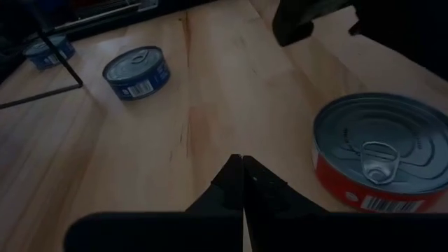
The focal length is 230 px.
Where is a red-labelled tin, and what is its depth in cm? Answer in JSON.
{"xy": [380, 153], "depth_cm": 13.7}
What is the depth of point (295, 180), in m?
0.17
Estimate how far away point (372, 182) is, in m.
0.13
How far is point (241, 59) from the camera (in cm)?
31.5
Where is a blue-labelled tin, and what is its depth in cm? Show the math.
Location: (136, 73)
Edge pixels: (110, 84), (165, 62)
Apparent size = sqrt((165 - 110)^2 + (84 - 62)^2) = 59 px
Physical size ≈ 7.6 cm
Depth = focal length * physical size / apparent size = 230 * 7.6 / 59 = 29.6 cm
